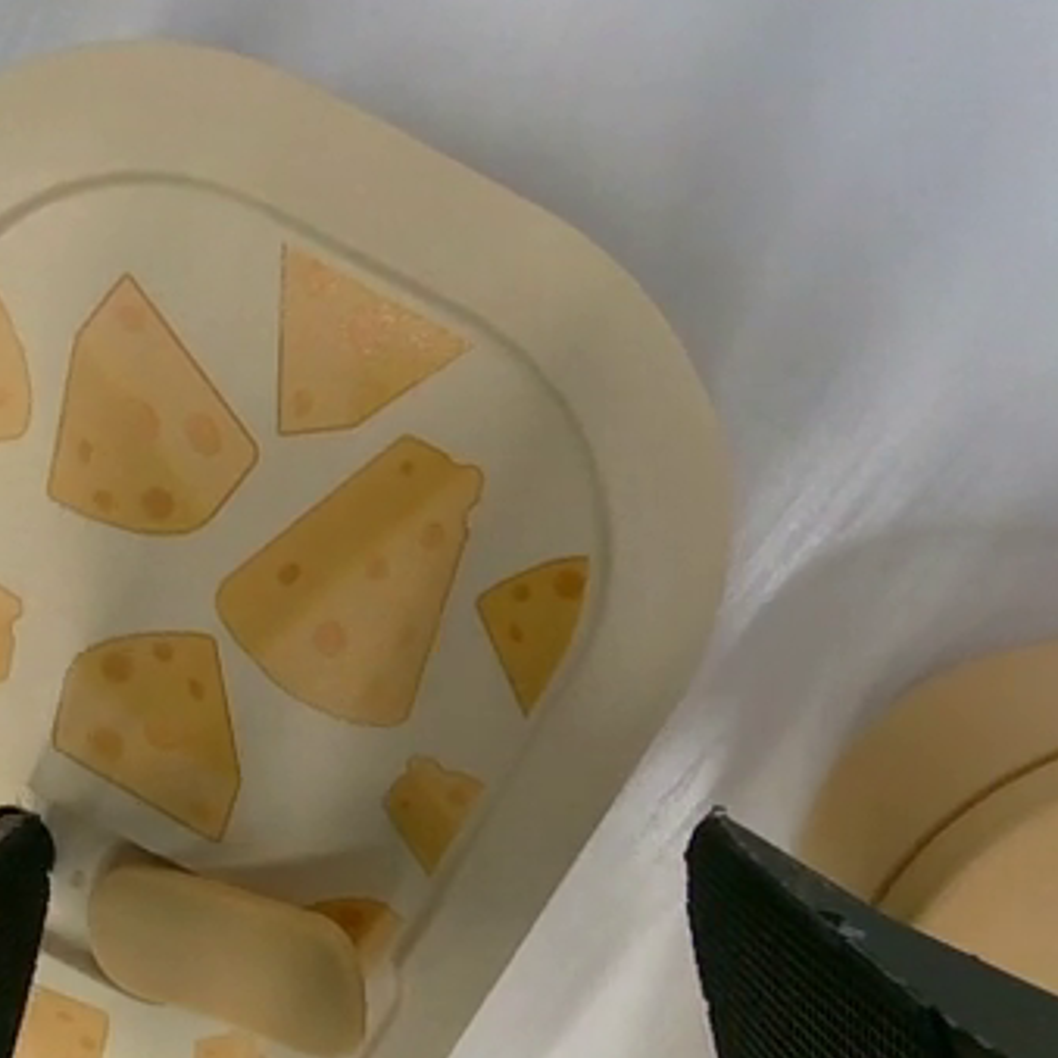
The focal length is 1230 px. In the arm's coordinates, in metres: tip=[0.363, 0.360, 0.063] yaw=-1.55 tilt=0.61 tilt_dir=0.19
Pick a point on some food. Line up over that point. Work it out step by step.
Food: pixel (338, 607)
Going straight down, the gripper lands at: (359, 828)
Offset right in the picture ~ -0.001 m
Offset up in the picture ~ 0.029 m
Picture right, in the arm's axes = (cos(yaw), sin(yaw)) = (cos(-1.55), sin(-1.55)) = (0.021, -1.000)
Picture up, in the arm's axes = (-sin(yaw), cos(yaw)) = (1.000, 0.021)
Move = offset right * picture right + offset up * picture up = -0.001 * (0.021, -1.000) + 0.029 * (1.000, 0.021) = (0.029, 0.002) m
Goal = tip + move = (0.363, 0.360) + (0.029, 0.002) = (0.392, 0.362) m
Distance to move = sqrt(0.029**2 + 0.002**2) = 0.029 m
Lined up before the move (within 0.02 m)? 0.029 >= 0.02, so no
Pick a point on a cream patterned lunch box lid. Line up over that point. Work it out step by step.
Cream patterned lunch box lid: pixel (241, 510)
Going straight down, the gripper lands at: (359, 828)
Offset right in the picture ~ -0.012 m
Offset up in the picture ~ 0.040 m
Picture right, in the arm's axes = (cos(yaw), sin(yaw)) = (cos(-1.55), sin(-1.55)) = (0.021, -1.000)
Picture up, in the arm's axes = (-sin(yaw), cos(yaw)) = (1.000, 0.021)
Move = offset right * picture right + offset up * picture up = -0.012 * (0.021, -1.000) + 0.040 * (1.000, 0.021) = (0.040, 0.013) m
Goal = tip + move = (0.363, 0.360) + (0.040, 0.013) = (0.403, 0.373) m
Distance to move = sqrt(0.040**2 + 0.013**2) = 0.042 m
Lined up before the move (within 0.02 m)? 0.042 >= 0.02, so no
